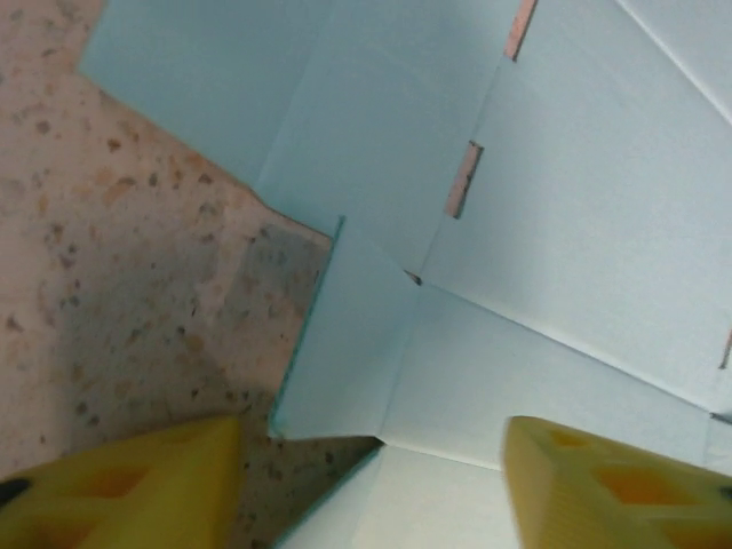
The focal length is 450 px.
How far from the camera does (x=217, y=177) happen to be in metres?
0.09

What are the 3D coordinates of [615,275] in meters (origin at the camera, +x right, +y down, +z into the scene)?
(0.081, 0.000, 0.144)

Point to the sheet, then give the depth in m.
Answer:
(515,206), 0.122 m

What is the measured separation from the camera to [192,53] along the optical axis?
0.276ft

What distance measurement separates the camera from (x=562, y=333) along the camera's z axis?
0.14 meters

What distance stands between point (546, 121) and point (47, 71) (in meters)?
0.12

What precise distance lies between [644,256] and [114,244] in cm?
15.6

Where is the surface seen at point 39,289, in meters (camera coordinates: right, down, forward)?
(-0.057, 0.003, 0.077)

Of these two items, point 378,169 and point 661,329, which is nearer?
point 378,169

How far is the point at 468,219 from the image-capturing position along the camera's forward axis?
116 mm

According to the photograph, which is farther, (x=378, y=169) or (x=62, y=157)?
(x=378, y=169)

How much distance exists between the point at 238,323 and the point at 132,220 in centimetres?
2.8

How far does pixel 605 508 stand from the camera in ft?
0.19

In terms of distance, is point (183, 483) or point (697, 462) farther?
point (697, 462)

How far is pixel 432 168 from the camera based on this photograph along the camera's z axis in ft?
0.36

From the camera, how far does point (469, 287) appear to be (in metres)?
0.12

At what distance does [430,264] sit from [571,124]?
63 mm

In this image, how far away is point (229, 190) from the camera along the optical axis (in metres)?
0.09
